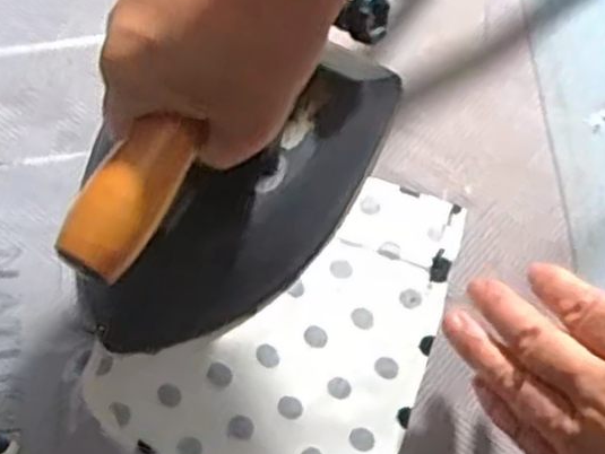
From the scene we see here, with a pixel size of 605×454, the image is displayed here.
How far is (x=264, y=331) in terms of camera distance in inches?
16.34

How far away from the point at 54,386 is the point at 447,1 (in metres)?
0.301

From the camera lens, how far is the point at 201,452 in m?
0.396

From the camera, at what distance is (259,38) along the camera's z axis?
30.7cm

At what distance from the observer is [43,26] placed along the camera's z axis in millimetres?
463

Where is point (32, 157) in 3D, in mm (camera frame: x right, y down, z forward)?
(-143, -37, 444)

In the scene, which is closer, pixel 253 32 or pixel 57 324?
pixel 253 32

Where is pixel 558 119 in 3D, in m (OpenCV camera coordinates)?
(0.133, -0.056, 0.459)

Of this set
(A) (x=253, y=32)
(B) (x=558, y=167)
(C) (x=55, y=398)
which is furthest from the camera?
(B) (x=558, y=167)

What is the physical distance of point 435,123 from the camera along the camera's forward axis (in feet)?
1.518

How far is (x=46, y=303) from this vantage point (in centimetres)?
41.8

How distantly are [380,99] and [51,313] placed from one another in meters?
0.197

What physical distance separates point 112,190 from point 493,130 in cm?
22.3

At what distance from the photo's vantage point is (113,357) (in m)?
0.409

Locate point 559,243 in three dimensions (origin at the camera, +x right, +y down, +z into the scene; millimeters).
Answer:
(129, 9, 438)

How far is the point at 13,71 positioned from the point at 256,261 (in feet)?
0.565

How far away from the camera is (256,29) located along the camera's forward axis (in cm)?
30.5

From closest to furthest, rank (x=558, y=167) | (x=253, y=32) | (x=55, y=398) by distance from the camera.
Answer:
(x=253, y=32), (x=55, y=398), (x=558, y=167)

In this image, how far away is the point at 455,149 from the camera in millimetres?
457

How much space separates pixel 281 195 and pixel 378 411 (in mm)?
115

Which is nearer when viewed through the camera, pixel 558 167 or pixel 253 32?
pixel 253 32

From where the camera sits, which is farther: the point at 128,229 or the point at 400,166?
the point at 400,166

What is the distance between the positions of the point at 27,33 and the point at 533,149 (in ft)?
0.909
